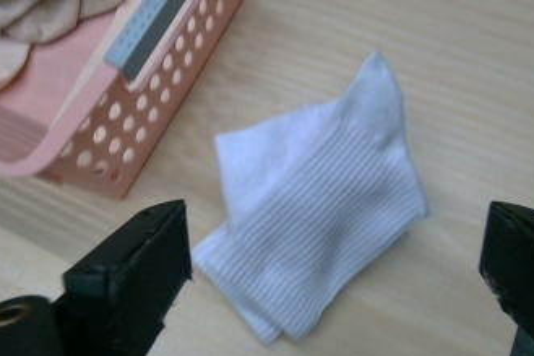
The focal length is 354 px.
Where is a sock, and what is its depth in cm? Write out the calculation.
Pixel: (317, 220)
Edge pixels: (199, 268), (409, 158)
Size in pixels = sqrt((409 - 199)^2 + (268 - 158)^2) = 237 px
Real size ≈ 13.7 cm
Depth = focal length * real size / size in pixels = 354 * 13.7 / 237 = 20.5 cm
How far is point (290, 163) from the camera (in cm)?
20.0
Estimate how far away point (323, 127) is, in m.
0.200
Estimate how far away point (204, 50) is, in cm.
24.5
